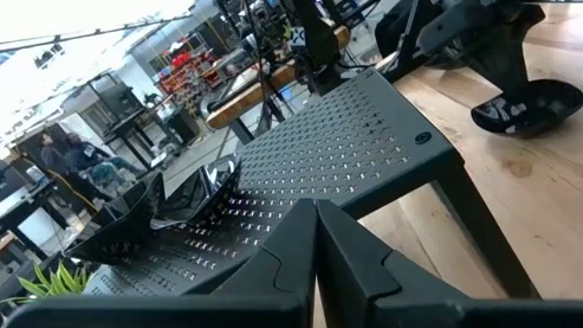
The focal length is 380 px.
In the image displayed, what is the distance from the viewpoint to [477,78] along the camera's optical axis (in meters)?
0.551

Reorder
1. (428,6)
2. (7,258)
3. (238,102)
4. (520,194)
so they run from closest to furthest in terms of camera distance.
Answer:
1. (520,194)
2. (428,6)
3. (238,102)
4. (7,258)

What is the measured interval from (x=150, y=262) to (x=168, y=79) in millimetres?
4473

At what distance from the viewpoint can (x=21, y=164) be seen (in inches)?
137.66

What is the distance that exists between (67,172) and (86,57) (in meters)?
1.446

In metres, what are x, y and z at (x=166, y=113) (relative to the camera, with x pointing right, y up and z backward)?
(-1.483, 0.602, -4.482)

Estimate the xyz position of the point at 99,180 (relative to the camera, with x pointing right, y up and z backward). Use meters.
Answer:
(-1.957, -0.168, -3.868)

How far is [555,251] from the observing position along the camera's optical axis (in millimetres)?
270

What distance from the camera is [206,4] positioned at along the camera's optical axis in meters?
4.340

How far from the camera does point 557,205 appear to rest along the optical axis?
0.299 meters

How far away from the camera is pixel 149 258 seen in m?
0.308

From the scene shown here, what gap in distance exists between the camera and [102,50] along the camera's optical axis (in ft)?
14.238

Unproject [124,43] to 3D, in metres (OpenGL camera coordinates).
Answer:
(-1.932, 1.397, -4.349)

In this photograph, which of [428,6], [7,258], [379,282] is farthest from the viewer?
[7,258]

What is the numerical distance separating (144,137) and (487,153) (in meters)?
4.424

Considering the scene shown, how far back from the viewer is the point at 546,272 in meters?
0.261

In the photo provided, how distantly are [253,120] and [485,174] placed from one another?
1750 mm

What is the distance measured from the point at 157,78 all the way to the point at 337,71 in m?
4.193

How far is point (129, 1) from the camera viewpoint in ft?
13.700

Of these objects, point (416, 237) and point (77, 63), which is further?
point (77, 63)

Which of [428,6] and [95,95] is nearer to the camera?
[428,6]

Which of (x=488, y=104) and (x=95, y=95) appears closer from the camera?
(x=488, y=104)

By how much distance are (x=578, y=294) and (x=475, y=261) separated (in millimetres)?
71
